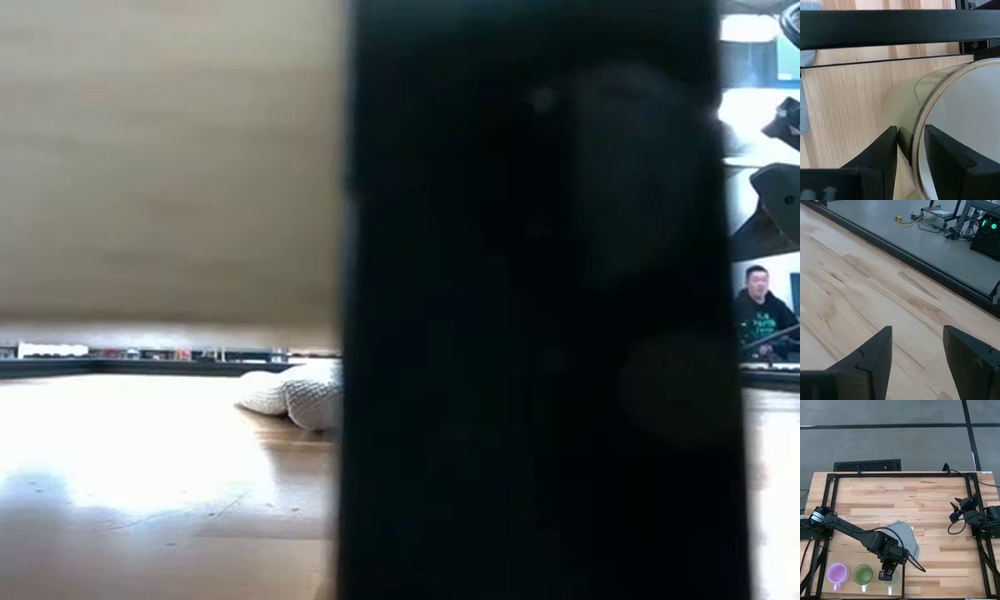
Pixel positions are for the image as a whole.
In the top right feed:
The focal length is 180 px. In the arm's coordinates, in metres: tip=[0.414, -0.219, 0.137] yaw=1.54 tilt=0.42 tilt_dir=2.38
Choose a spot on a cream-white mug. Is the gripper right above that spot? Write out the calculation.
Cream-white mug: pixel (989, 130)
Spot straight below the gripper: (910, 133)
Gap right in the image ~ 0.075 m
Gap up in the image ~ -0.006 m
Image right, in the arm's axes = (cos(yaw), sin(yaw)) = (cos(1.54), sin(1.54)) = (0.031, 1.000)
Image up, in the arm's axes = (-sin(yaw), cos(yaw)) = (-1.000, 0.031)
Move = gap right * image right + gap up * image up = 0.075 * (0.031, 1.000) + (-0.006) * (-1.000, 0.031) = (0.008, 0.075) m
Target = tip + move = (0.414, -0.219) + (0.008, 0.075) = (0.422, -0.144) m
Distance to move = sqrt(0.008**2 + 0.075**2) = 0.075 m
Lined up (within 0.02 m)? 0.075 >= 0.02, so no
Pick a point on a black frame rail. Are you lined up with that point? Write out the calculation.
Black frame rail: pixel (880, 25)
Spot straight below the gripper: (910, 133)
Gap right in the image ~ -0.028 m
Gap up in the image ~ 0.046 m
Image right, in the arm's axes = (cos(yaw), sin(yaw)) = (cos(1.54), sin(1.54)) = (0.031, 1.000)
Image up, in the arm's axes = (-sin(yaw), cos(yaw)) = (-1.000, 0.031)
Move = gap right * image right + gap up * image up = -0.028 * (0.031, 1.000) + 0.046 * (-1.000, 0.031) = (-0.047, -0.027) m
Target = tip + move = (0.414, -0.219) + (-0.047, -0.027) = (0.367, -0.246) m
Distance to move = sqrt((-0.047)**2 + (-0.027)**2) = 0.054 m
Lined up (within 0.02 m)? 0.054 >= 0.02, so no
